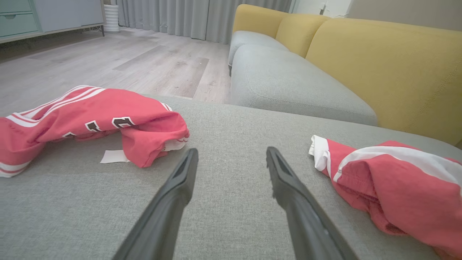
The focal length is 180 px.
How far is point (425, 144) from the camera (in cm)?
44.1
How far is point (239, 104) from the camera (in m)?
0.713
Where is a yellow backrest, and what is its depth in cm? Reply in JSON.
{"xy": [395, 60], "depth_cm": 69.8}
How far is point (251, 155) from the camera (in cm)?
27.8
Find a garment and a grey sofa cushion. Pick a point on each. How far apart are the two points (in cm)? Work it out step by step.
Garment: at (397, 181), depth ~ 16.8 cm
Grey sofa cushion: at (279, 84), depth ~ 68.9 cm
Gap in the image plane ~ 25.5 cm
Depth gap = 68.9 - 16.8 = 52.1 cm
Straight-line distance = sqrt(gap in the image plane**2 + depth gap**2) = sqrt(25.5**2 + 52.1**2) = 58.0 cm
